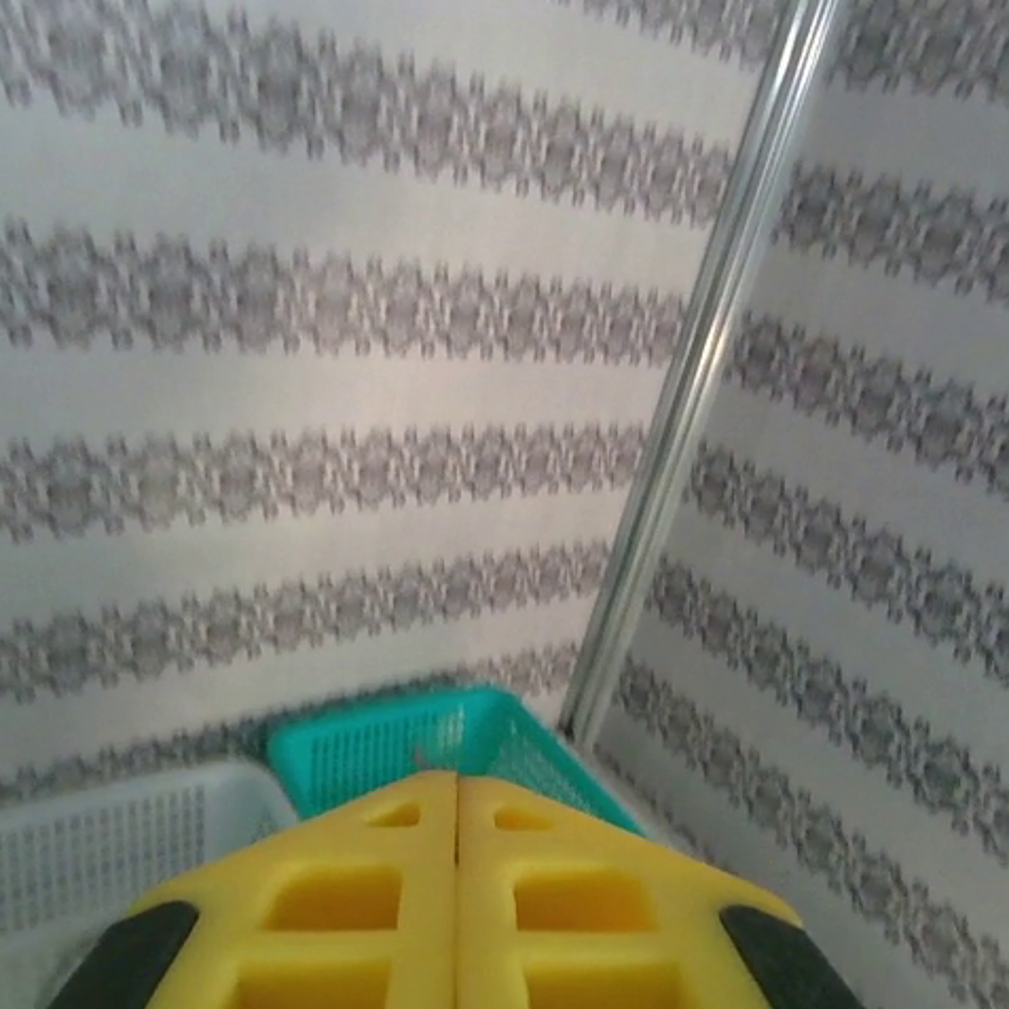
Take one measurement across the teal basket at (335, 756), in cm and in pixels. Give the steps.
Real size ≈ 27.7 cm
Edges: (269, 747), (575, 761)
Size in the image = √((575 - 269)² + (761 - 747)²) = 306 px
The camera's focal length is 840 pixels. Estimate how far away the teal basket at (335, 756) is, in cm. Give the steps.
Distance = focal length · real size / size in the image = 840 · 27.7 / 306 = 76.0 cm
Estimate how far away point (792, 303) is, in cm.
75.9
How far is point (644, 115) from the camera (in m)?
0.682
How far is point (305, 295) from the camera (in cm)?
59.0
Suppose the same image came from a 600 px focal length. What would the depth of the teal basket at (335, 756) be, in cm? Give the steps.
Distance = focal length · real size / size in the image = 600 · 27.7 / 306 = 54.3 cm
